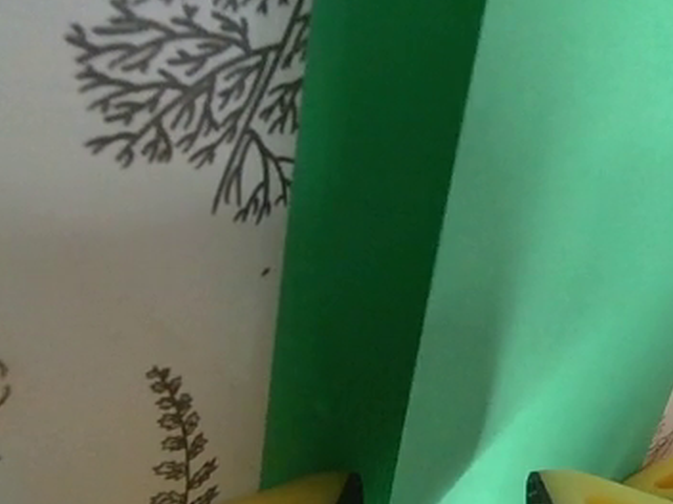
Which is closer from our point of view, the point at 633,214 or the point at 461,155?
the point at 461,155

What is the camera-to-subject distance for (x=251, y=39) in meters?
0.059

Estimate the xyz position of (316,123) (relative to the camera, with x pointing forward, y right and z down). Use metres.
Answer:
(0.066, -0.002, -0.011)

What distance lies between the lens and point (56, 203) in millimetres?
57

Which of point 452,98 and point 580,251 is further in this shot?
point 580,251

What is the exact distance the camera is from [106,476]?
7.2 centimetres

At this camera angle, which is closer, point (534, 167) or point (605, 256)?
point (534, 167)

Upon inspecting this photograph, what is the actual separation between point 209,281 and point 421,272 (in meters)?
0.021

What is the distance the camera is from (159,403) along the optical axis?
7.1 cm

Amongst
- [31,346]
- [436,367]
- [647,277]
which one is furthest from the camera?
[647,277]

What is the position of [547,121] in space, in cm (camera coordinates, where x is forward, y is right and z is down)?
(7.4, 2.2, -1.4)

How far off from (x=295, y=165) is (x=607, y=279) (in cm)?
5.6

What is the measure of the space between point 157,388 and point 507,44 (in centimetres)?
4.4

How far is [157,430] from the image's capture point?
0.239 feet

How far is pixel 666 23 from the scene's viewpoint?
0.081 metres

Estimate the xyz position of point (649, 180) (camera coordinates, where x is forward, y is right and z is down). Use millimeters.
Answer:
(96, 42, -10)

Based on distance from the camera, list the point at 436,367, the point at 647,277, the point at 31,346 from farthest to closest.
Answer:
the point at 647,277 → the point at 436,367 → the point at 31,346

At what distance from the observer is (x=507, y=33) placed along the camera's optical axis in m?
0.064

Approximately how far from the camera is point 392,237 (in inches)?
2.87

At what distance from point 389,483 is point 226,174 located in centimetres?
4.6

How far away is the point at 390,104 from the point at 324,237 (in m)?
0.015

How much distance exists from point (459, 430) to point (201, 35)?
60 mm

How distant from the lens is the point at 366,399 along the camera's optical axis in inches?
3.31
